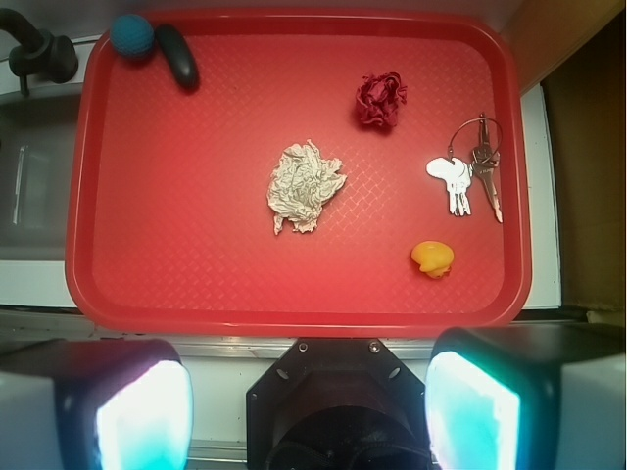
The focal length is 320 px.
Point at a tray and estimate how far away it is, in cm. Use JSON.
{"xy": [294, 318], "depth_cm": 28.3}
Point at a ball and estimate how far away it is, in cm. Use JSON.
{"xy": [132, 35], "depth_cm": 28.6}
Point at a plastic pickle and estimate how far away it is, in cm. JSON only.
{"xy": [177, 56], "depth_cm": 29.3}
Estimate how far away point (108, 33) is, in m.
0.300
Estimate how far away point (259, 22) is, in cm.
30.4
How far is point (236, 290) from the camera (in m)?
0.291
